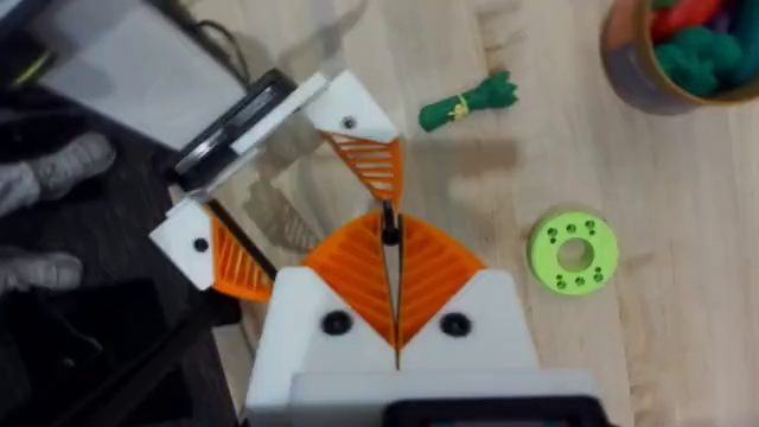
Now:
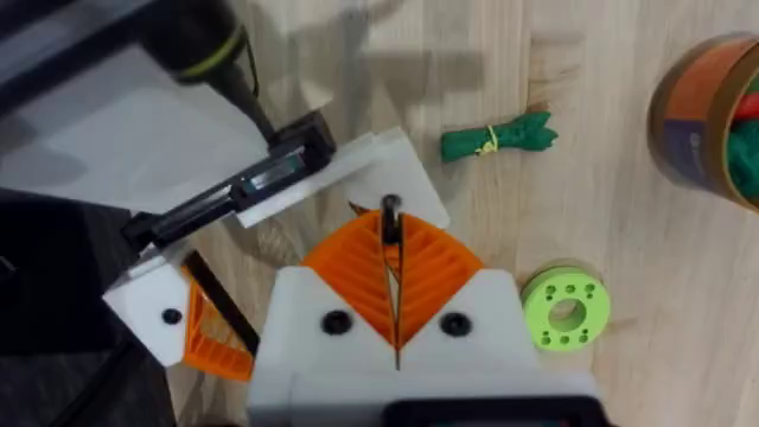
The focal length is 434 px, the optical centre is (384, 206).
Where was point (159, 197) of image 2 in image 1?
[169, 127]
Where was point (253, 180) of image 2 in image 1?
[238, 115]
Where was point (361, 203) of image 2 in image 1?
[325, 126]
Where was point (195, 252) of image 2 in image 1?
[216, 200]
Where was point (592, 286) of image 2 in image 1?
[592, 222]
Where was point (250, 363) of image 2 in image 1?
[269, 290]
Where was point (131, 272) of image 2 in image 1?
[167, 213]
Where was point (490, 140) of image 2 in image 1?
[459, 103]
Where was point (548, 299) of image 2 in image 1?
[552, 242]
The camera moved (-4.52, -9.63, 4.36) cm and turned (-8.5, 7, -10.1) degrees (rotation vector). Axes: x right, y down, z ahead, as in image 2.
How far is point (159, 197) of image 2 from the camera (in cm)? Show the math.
In image 1: (169, 127)
Lens distortion: small
Corrected for the turn = (169, 127) rotated by (8.5, -7, 10.1) degrees = (112, 3)
Shift in y = 3 − 197 = -194 px
Pixels from centre = 3 − 206 = -203 px
Depth = (focal length × move down − pixels from centre × move ahead) ÷ shift = (434 × (-9.63) − (-203) × 4.36) ÷ (-194) = (-4179.42 − (-885.08)) ÷ (-194) = -3294.34 ÷ (-194) = 17.0 cm
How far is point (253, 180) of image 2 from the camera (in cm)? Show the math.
In image 1: (238, 115)
Lens distortion: small
Corrected for the turn = (238, 115) rotated by (8.5, -7, 10.1) degrees = (194, 7)
Shift in y = 7 − 180 = -173 px
Pixels from centre = 7 − 206 = -199 px
Depth = (focal length × move down − pixels from centre × move ahead) ÷ shift = (434 × (-9.63) − (-199) × 4.36) ÷ (-173) = (-4179.42 − (-867.64)) ÷ (-173) = -3311.78 ÷ (-173) = 19.1 cm
